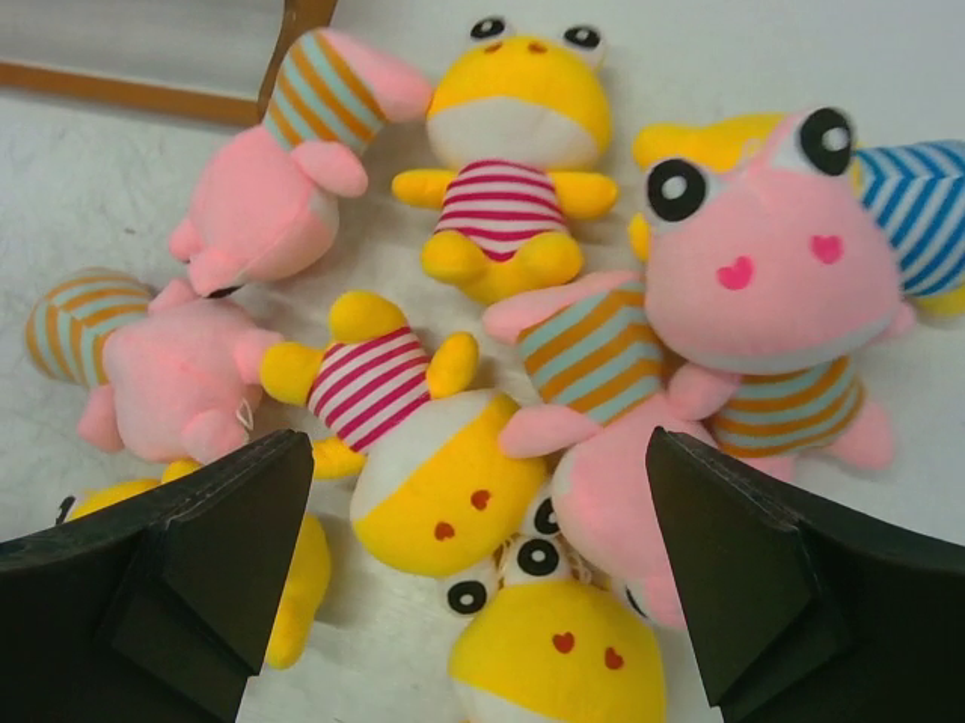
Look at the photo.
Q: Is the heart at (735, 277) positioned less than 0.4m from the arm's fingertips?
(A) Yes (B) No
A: A
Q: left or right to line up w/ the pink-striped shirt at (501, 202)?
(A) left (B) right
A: B
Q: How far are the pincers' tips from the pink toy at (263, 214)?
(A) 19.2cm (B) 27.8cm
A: B
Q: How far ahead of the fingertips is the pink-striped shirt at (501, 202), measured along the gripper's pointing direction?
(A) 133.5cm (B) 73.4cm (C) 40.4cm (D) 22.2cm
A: D
